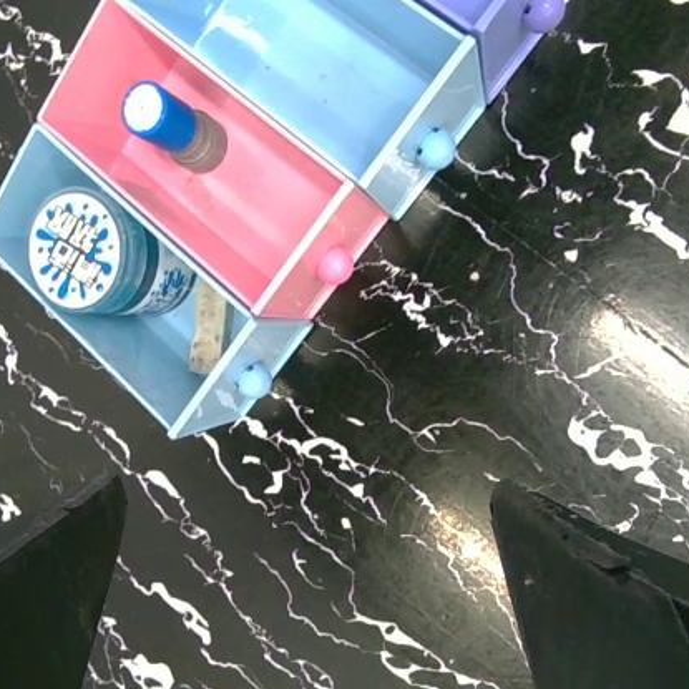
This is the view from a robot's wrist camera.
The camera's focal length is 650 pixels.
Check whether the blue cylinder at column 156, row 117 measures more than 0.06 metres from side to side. no
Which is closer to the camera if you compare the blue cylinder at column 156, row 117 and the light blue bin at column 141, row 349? the blue cylinder
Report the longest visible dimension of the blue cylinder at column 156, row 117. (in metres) 0.039 metres
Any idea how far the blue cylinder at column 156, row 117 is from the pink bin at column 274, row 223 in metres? 0.085 metres
